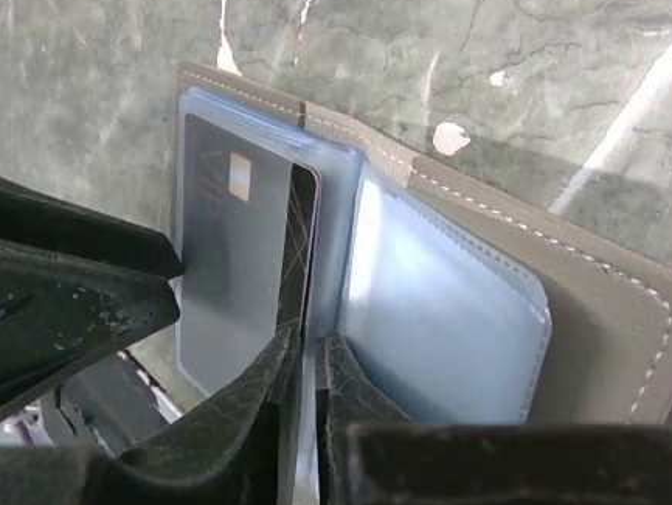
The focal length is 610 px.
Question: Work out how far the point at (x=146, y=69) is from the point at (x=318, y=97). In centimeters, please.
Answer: Approx. 9.0 centimeters

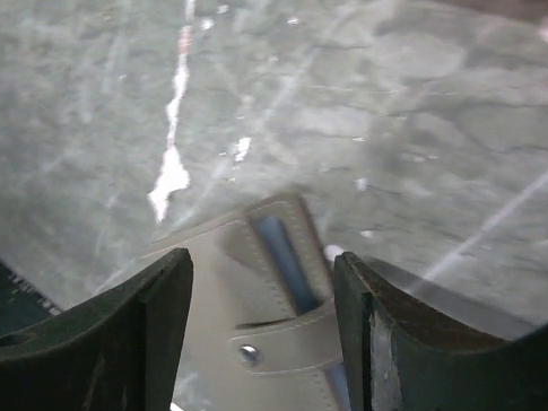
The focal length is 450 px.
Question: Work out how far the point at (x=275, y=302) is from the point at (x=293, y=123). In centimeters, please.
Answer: Approx. 6.5 centimeters

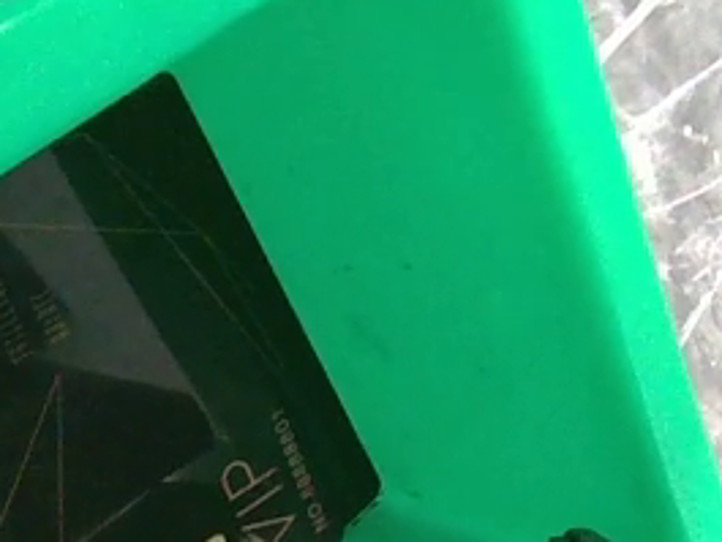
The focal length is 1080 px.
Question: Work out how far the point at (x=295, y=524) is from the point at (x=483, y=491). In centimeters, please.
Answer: Approx. 3.5 centimeters

